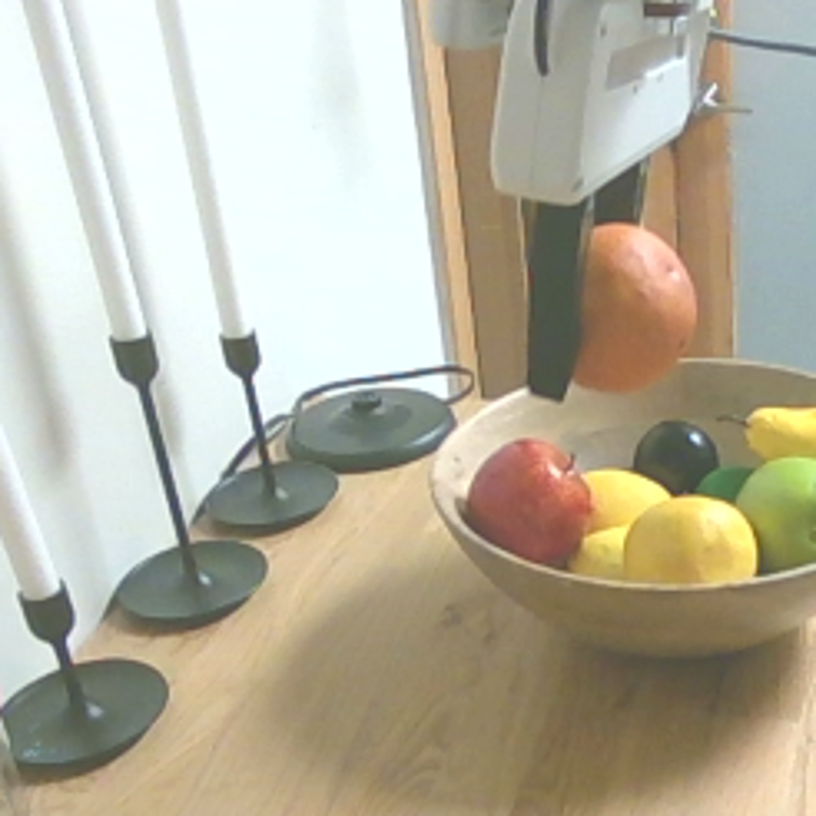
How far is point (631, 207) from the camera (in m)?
0.603
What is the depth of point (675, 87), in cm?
59.6
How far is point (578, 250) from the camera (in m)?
0.533
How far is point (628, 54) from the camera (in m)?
0.511
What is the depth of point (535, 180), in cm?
47.4
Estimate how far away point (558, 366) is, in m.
0.568
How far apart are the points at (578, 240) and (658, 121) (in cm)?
8.6
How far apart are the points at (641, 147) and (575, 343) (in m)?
0.088
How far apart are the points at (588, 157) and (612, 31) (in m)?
0.045
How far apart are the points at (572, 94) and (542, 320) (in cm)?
11.8
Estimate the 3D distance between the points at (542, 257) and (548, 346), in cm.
4.2
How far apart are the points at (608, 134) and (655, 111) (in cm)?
7.8
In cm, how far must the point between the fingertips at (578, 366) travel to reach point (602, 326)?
3.3
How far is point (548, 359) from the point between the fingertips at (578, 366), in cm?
4.5
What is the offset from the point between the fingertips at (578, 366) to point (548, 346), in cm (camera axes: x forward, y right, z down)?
-4.7, -1.3, -0.3
